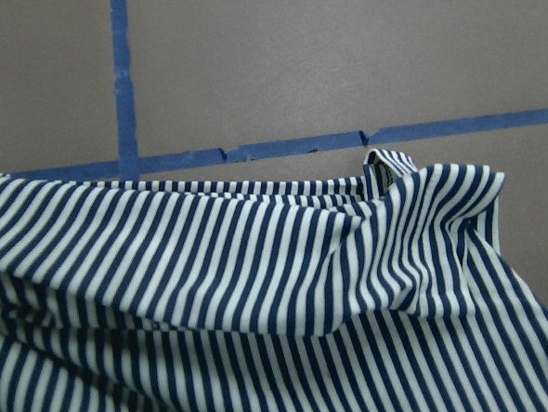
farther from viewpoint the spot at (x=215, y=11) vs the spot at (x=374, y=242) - the spot at (x=215, y=11)
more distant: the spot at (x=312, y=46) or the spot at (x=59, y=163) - the spot at (x=312, y=46)
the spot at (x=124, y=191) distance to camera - 20.2 cm
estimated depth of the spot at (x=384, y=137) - 24.0 cm
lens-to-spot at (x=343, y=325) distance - 18.8 cm
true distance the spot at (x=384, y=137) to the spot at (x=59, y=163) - 17.4 cm
